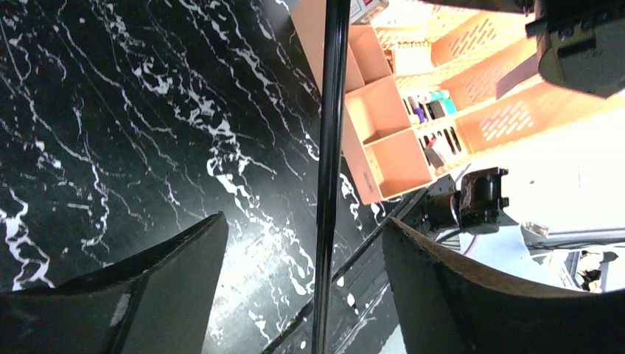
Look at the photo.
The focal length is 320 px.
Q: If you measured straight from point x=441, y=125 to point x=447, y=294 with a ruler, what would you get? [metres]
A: The distance is about 0.621 m.
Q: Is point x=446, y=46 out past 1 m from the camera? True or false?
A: False
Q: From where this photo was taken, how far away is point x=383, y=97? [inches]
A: Somewhere near 18.6 in.
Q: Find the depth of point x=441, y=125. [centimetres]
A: Its depth is about 63.7 cm.
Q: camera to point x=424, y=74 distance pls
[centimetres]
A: Its depth is about 52.2 cm.
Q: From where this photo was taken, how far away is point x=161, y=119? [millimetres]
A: The depth is 362 mm.
